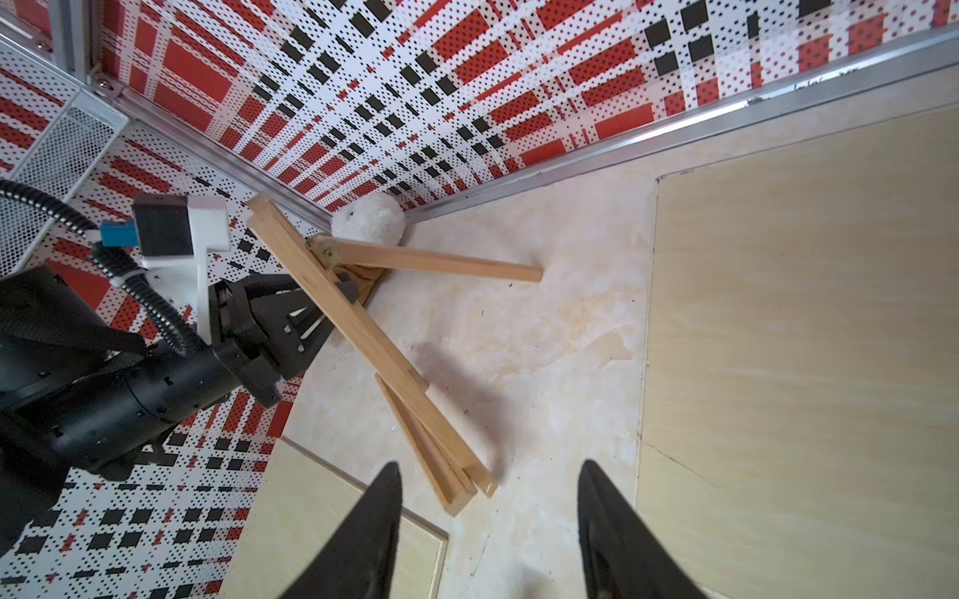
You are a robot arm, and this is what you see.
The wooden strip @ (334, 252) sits 8 in from the gripper's fingertips.
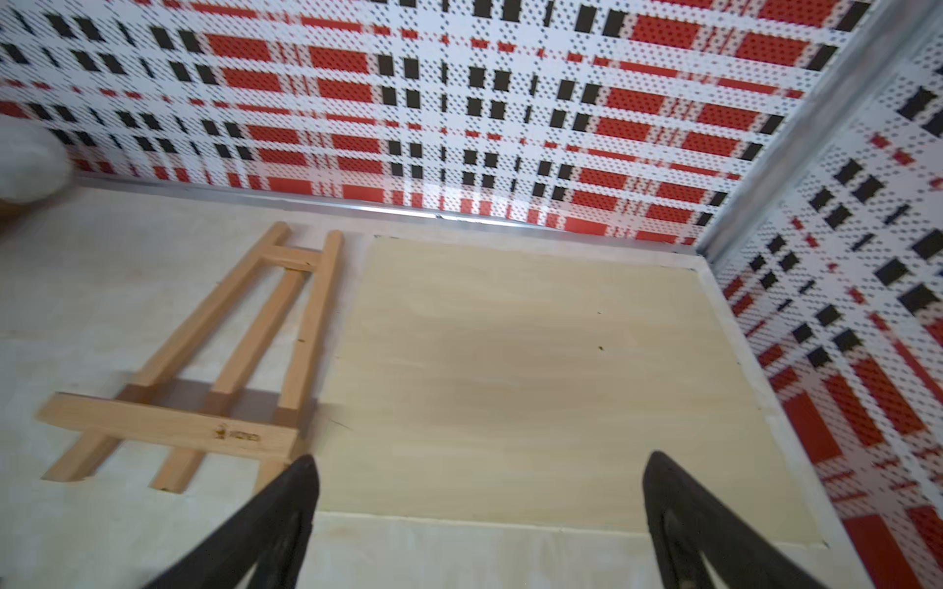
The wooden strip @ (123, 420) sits 12 in from the gripper's fingertips.
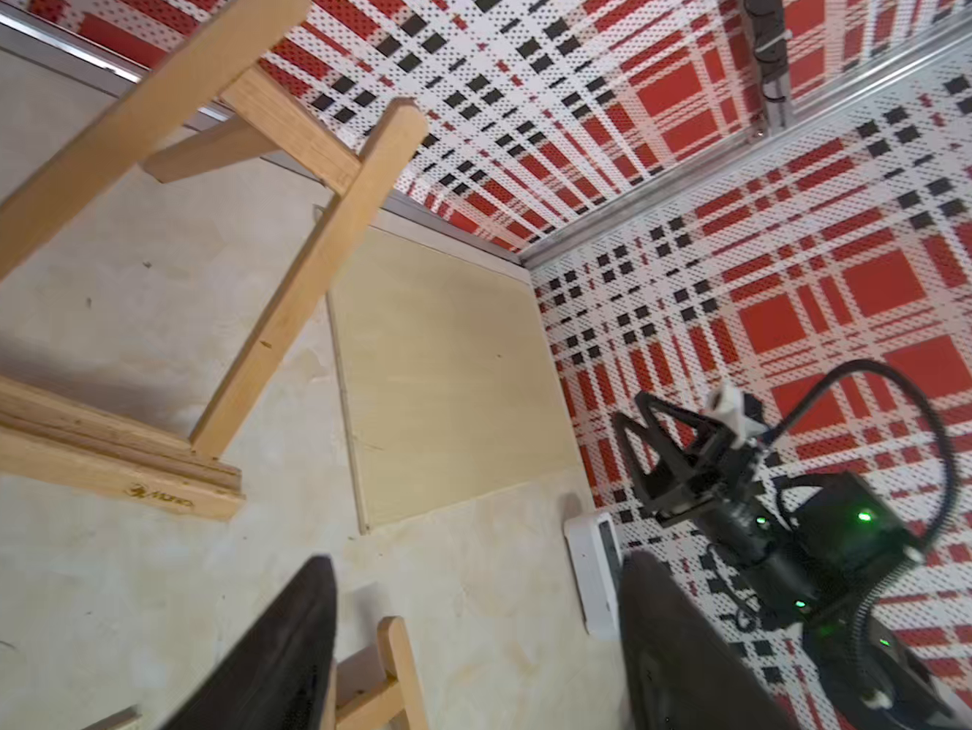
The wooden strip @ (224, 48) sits 8 in from the gripper's fingertips.
